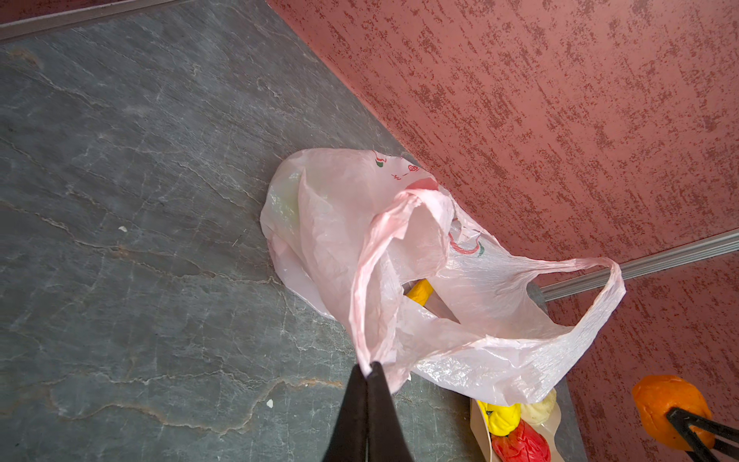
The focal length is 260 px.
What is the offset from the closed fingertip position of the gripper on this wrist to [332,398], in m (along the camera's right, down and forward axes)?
(-0.036, 0.116, 0.181)

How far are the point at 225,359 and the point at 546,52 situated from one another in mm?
670

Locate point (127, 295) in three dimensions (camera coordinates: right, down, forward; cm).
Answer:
(-18.7, 4.9, 20.4)

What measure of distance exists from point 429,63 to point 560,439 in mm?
794

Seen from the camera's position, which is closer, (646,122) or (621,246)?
(646,122)

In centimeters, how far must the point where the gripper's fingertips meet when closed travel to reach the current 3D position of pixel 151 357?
19.8

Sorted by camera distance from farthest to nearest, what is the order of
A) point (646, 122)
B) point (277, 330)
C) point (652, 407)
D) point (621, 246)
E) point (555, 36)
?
point (621, 246)
point (646, 122)
point (555, 36)
point (652, 407)
point (277, 330)

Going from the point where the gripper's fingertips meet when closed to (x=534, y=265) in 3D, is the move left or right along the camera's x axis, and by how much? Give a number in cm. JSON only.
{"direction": "right", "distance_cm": 24.4}

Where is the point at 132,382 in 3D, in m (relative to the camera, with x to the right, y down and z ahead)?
(-0.168, 0.103, 0.187)

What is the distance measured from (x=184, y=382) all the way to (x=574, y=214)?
0.877 meters

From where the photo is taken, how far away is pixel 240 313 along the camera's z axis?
25.2cm

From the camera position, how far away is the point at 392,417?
70 millimetres

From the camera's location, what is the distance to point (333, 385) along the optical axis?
281 millimetres

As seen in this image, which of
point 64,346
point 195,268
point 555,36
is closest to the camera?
point 64,346

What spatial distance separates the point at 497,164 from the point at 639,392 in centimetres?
47.9

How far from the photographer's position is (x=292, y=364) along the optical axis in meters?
0.263

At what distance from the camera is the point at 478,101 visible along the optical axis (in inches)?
22.32

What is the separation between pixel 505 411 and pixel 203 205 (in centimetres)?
45.1

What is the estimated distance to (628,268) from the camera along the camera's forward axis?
0.778 m

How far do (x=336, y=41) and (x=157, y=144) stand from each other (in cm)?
43.4

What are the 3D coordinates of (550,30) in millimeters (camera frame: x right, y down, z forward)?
(327, -331, 463)

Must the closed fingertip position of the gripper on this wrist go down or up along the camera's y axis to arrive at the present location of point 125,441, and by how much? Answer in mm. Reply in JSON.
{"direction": "down", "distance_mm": 82}

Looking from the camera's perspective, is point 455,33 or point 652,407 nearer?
point 652,407

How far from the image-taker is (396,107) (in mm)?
615

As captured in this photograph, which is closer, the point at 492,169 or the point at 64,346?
the point at 64,346

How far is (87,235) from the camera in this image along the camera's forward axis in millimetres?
203

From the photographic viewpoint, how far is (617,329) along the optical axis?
741 mm
